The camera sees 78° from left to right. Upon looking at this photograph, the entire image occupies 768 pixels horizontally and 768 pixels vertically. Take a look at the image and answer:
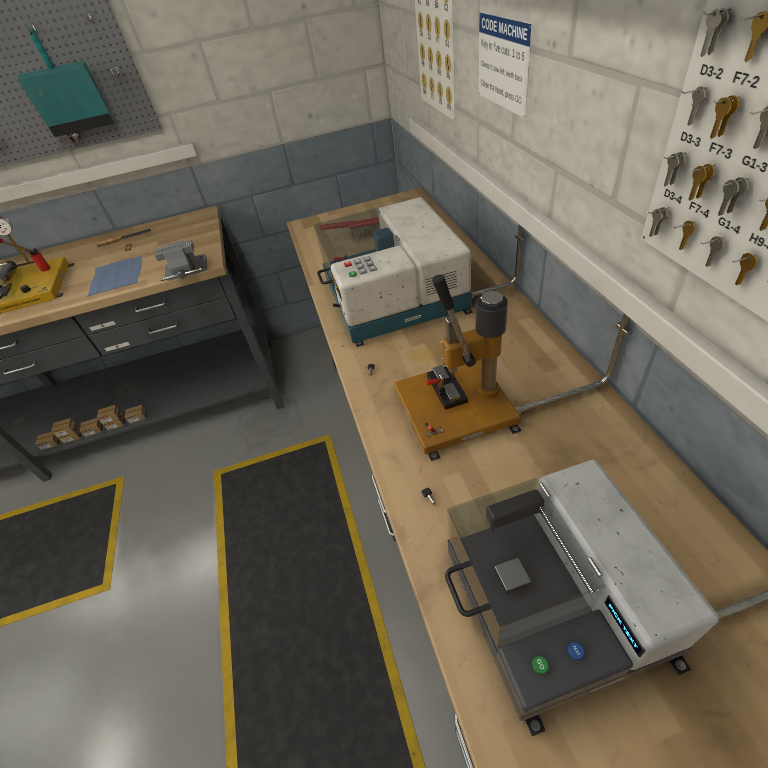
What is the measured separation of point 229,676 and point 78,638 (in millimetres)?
666

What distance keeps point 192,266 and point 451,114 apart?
3.701ft

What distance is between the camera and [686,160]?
78.5cm

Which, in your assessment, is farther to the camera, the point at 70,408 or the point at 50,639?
the point at 70,408

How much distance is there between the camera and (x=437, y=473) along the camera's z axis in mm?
1087

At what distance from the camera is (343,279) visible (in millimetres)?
1332

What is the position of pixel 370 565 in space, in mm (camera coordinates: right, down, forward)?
(-54, 728, 1883)

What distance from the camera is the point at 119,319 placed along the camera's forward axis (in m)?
1.964

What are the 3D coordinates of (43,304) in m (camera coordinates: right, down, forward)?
(-1.367, -0.319, 1.885)

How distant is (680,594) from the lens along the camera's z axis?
2.258 feet

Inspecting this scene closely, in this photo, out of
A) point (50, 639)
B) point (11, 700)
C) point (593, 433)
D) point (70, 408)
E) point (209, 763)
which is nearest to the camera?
point (593, 433)

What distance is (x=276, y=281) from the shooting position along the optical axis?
8.991 ft

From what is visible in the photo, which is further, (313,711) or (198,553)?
(198,553)

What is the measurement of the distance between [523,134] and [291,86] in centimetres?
136.3

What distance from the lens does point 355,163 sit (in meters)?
2.431

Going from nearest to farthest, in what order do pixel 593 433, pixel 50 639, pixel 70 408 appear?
pixel 593 433
pixel 50 639
pixel 70 408

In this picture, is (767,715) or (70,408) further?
(70,408)

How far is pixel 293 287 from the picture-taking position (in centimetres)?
279.8

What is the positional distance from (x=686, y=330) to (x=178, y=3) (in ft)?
7.127

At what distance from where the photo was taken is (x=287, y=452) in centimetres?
234.1

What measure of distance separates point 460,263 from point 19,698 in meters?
2.178

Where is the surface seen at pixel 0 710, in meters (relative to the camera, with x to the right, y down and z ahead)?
(-1.377, 1.173, 1.687)

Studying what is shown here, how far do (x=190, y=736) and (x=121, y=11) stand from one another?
2.638 metres
